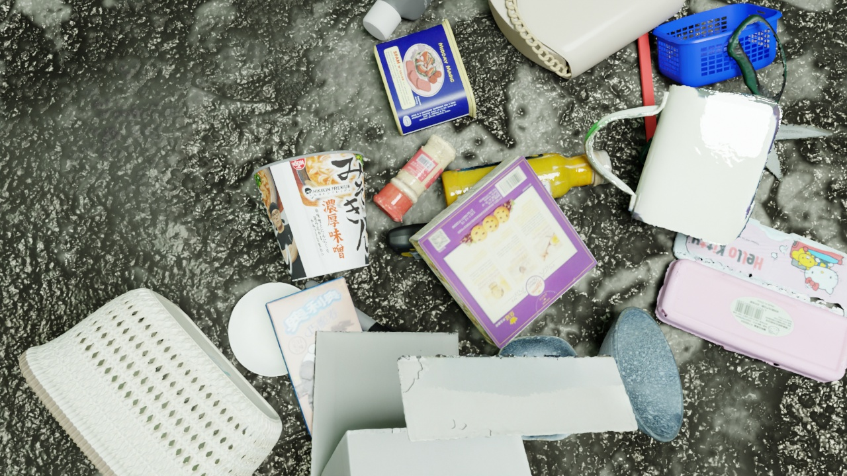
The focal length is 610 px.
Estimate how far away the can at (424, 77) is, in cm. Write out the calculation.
Opposite edges: (408, 34), (438, 124)
Real size: about 11.2 cm
Size in the image = sqrt((438 - 408)^2 + (124 - 34)^2) = 95 px
Distance from the camera = focal length * real size / size in the image = 610 * 11.2 / 95 = 71.9 cm
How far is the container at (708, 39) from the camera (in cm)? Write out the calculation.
Opposite edges: (657, 49), (781, 16)
Real size: about 14.4 cm
Size in the image = sqrt((781 - 657)^2 + (49 - 16)^2) = 128 px
Distance from the camera = focal length * real size / size in the image = 610 * 14.4 / 128 = 68.6 cm
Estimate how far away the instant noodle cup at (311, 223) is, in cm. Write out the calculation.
Opposite edges: (311, 153), (311, 277)
Real size: about 13.6 cm
Size in the image = 277 - 153 = 124 px
Distance from the camera = focal length * real size / size in the image = 610 * 13.6 / 124 = 66.9 cm
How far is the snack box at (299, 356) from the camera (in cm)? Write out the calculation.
Opposite edges: (266, 303), (310, 432)
Real size: about 14.7 cm
Size in the image = sqrt((310 - 266)^2 + (432 - 303)^2) = 136 px
Distance from the camera = focal length * real size / size in the image = 610 * 14.7 / 136 = 65.9 cm
